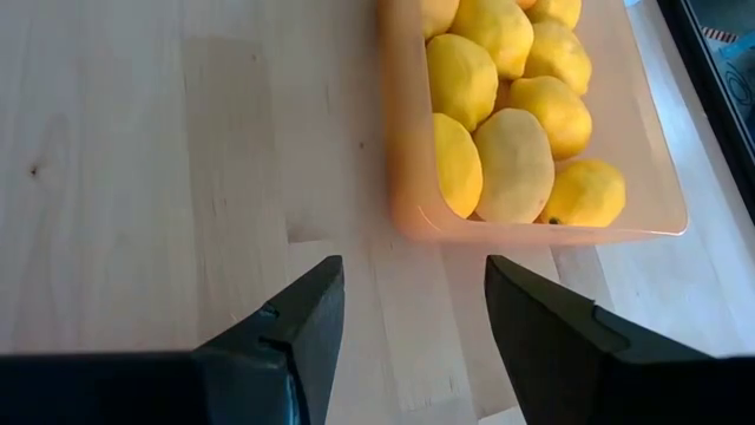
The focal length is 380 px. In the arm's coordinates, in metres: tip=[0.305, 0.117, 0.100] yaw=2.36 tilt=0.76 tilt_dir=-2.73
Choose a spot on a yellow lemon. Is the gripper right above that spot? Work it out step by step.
Yellow lemon: pixel (588, 195)
Spot straight below the gripper: (329, 309)
Error right in the image ≈ 0.162 m
Error up in the image ≈ 0.076 m
Image right, in the arm's axes = (cos(yaw), sin(yaw)) = (cos(2.36), sin(2.36)) = (-0.710, 0.704)
Image up, in the arm's axes = (-sin(yaw), cos(yaw)) = (-0.704, -0.710)
Move = error right * image right + error up * image up = 0.162 * (-0.710, 0.704) + 0.076 * (-0.704, -0.710) = (-0.169, 0.060) m
New position = tip + move = (0.305, 0.117) + (-0.169, 0.060) = (0.136, 0.177) m
Length of the move = sqrt((-0.169)^2 + 0.060^2) = 0.179 m
Lined up (within 0.02 m)? 0.179 >= 0.02, so no
